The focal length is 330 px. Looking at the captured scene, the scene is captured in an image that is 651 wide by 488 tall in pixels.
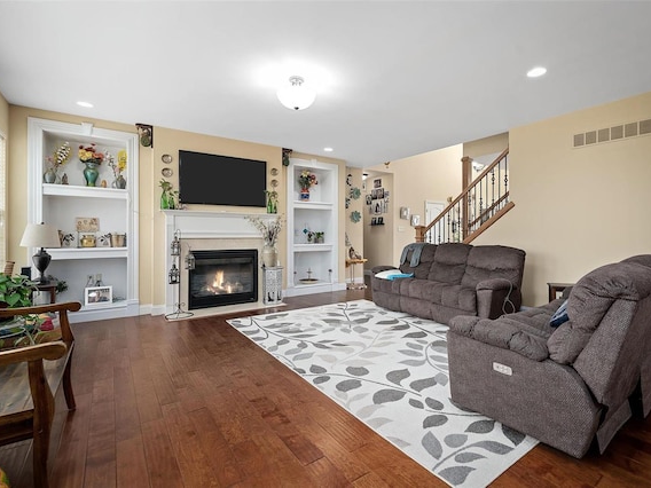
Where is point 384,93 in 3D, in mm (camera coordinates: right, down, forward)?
(653, -1652, 3596)

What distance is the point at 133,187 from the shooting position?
4824 millimetres

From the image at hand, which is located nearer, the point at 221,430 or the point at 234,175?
the point at 221,430

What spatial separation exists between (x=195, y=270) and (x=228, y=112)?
7.88 feet

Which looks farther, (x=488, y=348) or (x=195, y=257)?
(x=195, y=257)

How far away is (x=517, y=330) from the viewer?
186 centimetres

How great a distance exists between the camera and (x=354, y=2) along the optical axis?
2.21 metres

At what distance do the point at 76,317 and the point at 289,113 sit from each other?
3.91 meters

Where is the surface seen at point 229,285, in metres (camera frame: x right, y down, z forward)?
(-1.57, 0.69, 5.50)

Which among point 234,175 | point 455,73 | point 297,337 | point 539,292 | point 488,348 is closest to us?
point 488,348

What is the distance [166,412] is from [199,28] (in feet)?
9.06

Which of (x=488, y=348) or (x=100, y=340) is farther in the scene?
(x=100, y=340)

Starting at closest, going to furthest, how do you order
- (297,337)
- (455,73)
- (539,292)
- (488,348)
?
(488,348) < (455,73) < (297,337) < (539,292)

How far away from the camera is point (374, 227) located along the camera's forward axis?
29.9ft

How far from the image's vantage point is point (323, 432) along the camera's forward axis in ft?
6.39

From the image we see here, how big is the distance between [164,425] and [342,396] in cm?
115

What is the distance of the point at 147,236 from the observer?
16.2ft

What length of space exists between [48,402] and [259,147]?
490 cm

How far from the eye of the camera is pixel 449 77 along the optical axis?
10.6 ft

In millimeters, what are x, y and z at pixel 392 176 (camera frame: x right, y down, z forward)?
(1761, -1747, 8540)

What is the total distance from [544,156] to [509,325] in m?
3.55

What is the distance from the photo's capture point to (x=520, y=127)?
4637 millimetres

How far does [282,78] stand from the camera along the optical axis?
129 inches
